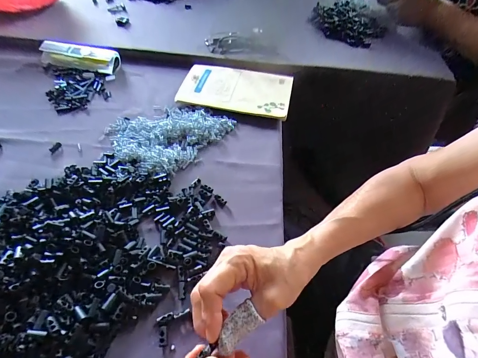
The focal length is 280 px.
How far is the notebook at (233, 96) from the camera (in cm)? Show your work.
Opposite edges: (182, 81), (290, 99)
Physical span: about 21.0 cm
Span in the image = sqrt((290 - 182)^2 + (99 - 81)^2) = 109 px
Depth = focal length * physical span / span in the image = 280 * 21.0 / 109 = 53.9 cm
